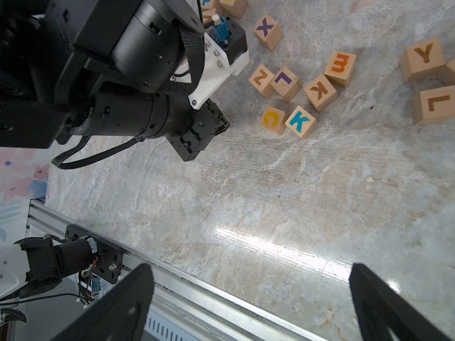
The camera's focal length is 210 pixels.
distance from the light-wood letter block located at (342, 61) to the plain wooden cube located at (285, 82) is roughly 0.075m
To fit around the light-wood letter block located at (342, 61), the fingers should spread 0.031m.
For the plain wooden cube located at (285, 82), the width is 0.039m.
